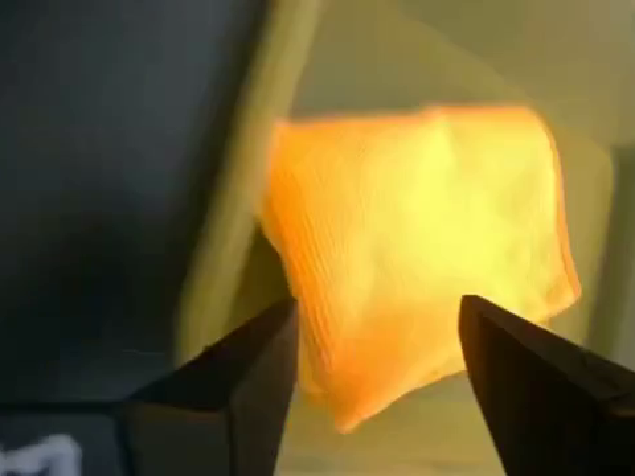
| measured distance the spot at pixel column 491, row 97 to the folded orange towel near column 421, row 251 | 116 mm |
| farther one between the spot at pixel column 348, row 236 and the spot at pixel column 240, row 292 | the spot at pixel column 240, row 292 |
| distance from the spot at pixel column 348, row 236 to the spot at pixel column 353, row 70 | 83 mm |
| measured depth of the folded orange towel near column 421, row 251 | 149 mm |
